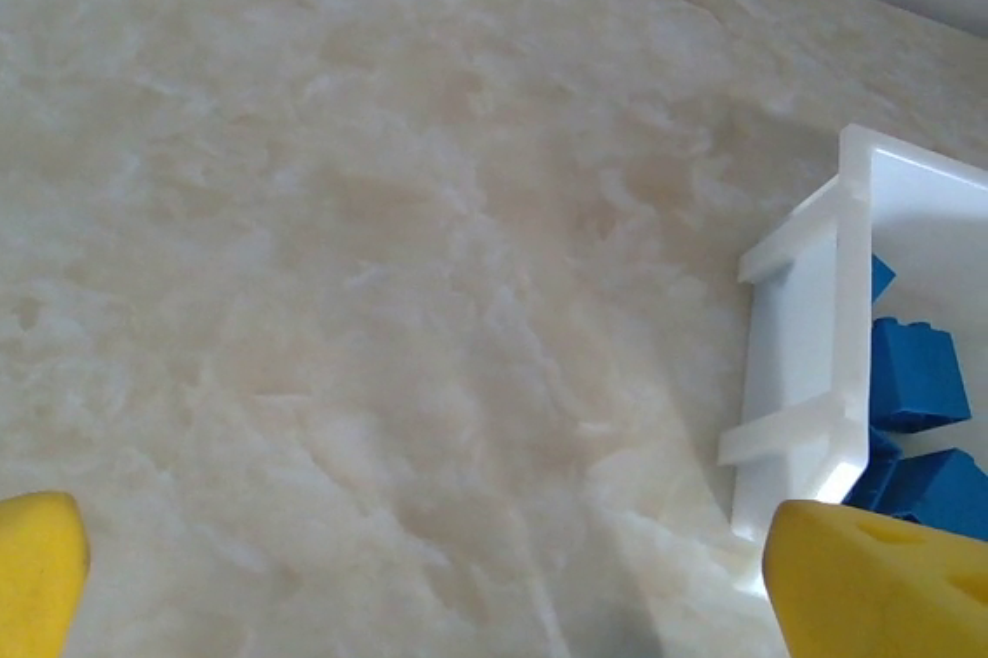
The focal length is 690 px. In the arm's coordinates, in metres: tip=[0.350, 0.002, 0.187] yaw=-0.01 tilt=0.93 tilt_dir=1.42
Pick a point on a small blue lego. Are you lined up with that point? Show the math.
Small blue lego: at (886, 277)
Going straight down, the gripper lands at: (331, 587)
Offset right in the image ≈ 0.232 m
Offset up in the image ≈ 0.126 m
Image right, in the arm's axes = (cos(yaw), sin(yaw)) = (cos(-0.01), sin(-0.01)) = (1.000, -0.010)
Image up, in the arm's axes = (-sin(yaw), cos(yaw)) = (0.010, 1.000)
Move = offset right × image right + offset up × image up = 0.232 × (1.000, -0.010) + 0.126 × (0.010, 1.000) = (0.233, 0.124) m
Target = tip + move = (0.350, 0.002) + (0.233, 0.124) = (0.583, 0.126) m
Distance to move = √(0.233² + 0.124²) = 0.264 m
Lined up (within 0.02 m)? 0.264 ≥ 0.02, so no
